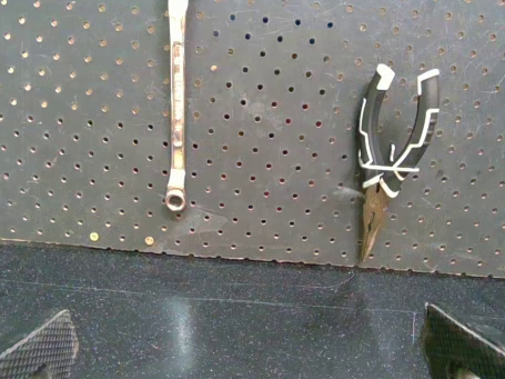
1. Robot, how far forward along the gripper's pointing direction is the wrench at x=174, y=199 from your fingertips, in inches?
8.4 in ahead.
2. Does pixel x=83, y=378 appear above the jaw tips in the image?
No.
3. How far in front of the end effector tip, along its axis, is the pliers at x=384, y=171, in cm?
That'd be 19.7 cm.
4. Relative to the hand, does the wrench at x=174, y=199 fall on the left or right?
The answer is left.
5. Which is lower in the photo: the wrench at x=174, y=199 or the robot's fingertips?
The robot's fingertips are lower in the photo.
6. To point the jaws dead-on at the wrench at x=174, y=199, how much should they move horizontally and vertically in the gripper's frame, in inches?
The sideways and vertical offset from the gripper's axis to the wrench at x=174, y=199 is 2.9 in left and 2.9 in down.
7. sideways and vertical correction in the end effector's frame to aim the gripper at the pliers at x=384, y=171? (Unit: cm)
It's 10.1 cm right and 3.5 cm down in the gripper's frame.
